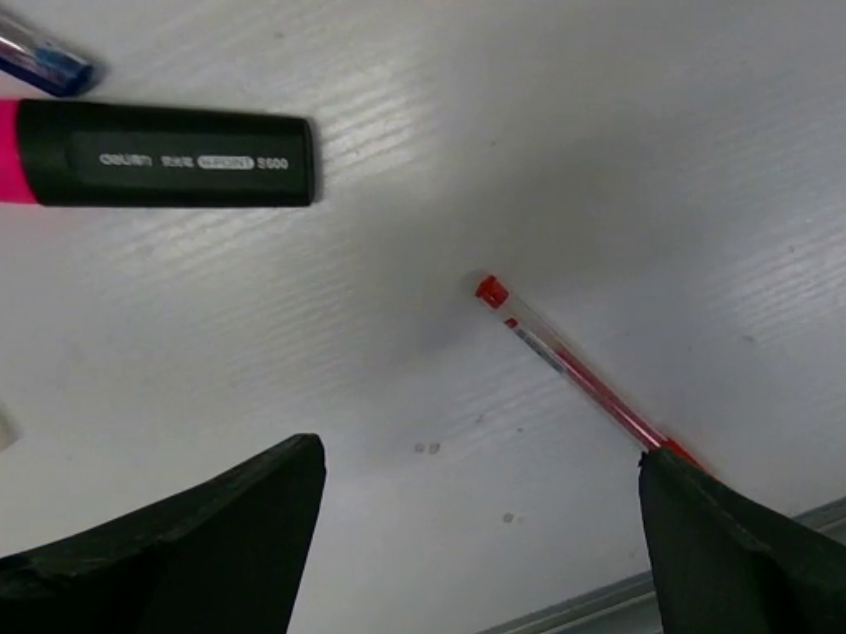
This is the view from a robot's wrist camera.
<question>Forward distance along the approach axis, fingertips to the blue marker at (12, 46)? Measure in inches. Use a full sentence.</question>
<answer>The remaining forward travel before the fingers are even with the blue marker at (12, 46) is 3.5 inches.</answer>
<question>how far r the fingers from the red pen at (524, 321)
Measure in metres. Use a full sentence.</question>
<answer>The red pen at (524, 321) is located 0.067 metres from the end effector's fingertips.</answer>
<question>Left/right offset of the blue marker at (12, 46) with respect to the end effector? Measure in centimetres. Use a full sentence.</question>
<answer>Compared with the fingertips, the blue marker at (12, 46) sits off to the side by 12.2 centimetres left.</answer>
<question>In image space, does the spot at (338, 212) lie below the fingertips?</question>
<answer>No.</answer>
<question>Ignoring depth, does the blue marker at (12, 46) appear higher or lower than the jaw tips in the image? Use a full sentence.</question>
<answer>The blue marker at (12, 46) is higher in the image.</answer>
